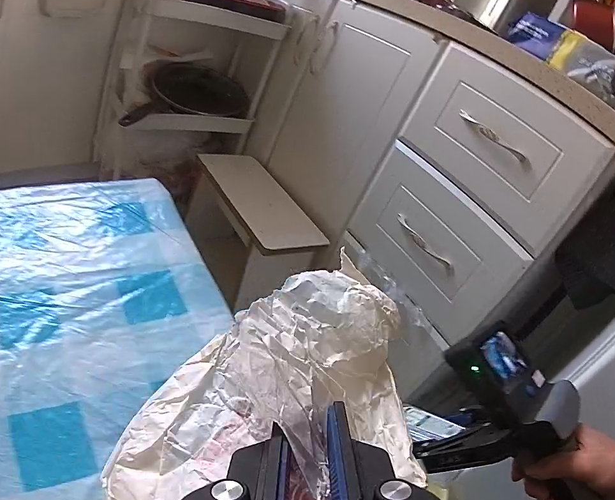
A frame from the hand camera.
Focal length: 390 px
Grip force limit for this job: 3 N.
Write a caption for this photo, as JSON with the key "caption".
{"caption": "A gripper holding a crumpled plastic bag in a kitchen"}
Distance of the blue-checked tablecloth at pixel x=39, y=296 from the lens? (Unit: m)
roughly 0.272 meters
i need the depth for point x=183, y=35
(Unit: m)
roughly 0.944 meters
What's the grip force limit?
The grip force limit is 3 N.
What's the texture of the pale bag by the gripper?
crumpled and wrinkled
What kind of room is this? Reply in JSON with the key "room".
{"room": "kitchen"}
